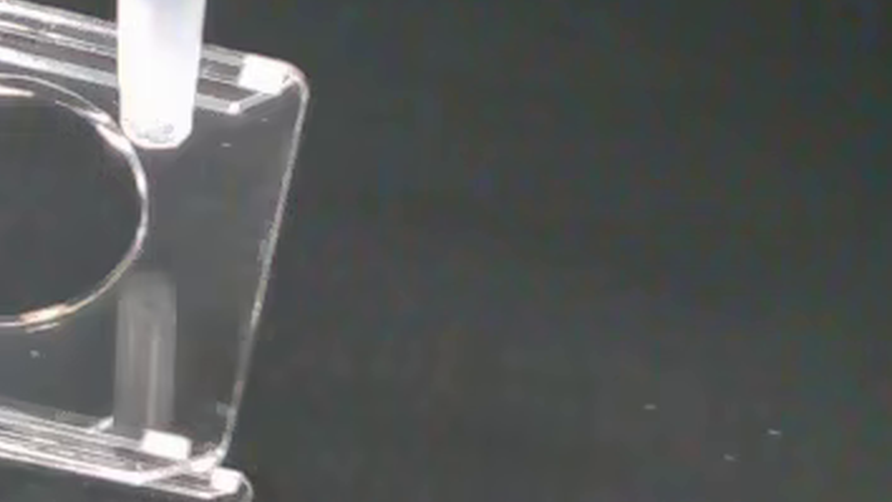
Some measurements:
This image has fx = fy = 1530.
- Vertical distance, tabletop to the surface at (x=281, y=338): 0 mm.
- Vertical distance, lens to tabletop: 376 mm.
